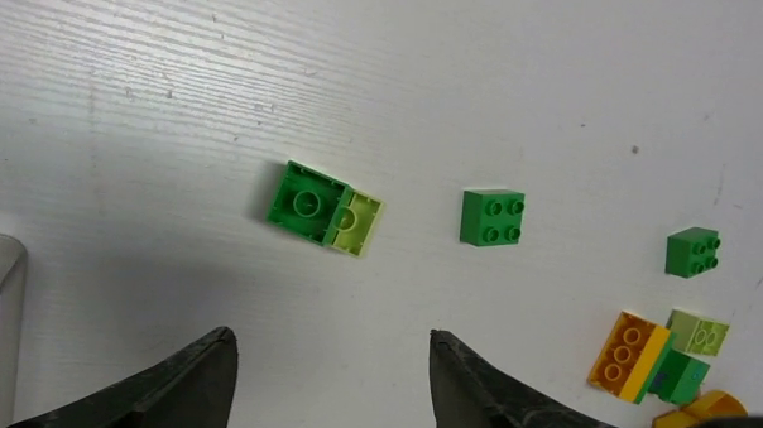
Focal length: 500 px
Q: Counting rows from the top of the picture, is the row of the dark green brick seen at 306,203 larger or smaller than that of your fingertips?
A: smaller
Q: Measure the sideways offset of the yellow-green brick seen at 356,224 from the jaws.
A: right: 0.8 cm
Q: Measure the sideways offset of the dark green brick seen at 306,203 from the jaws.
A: left: 1.7 cm
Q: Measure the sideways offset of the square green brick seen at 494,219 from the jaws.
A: right: 9.1 cm
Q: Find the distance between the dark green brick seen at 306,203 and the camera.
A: 24.4 cm
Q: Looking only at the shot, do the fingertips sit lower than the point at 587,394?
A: no
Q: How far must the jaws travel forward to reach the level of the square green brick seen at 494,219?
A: 13.8 cm
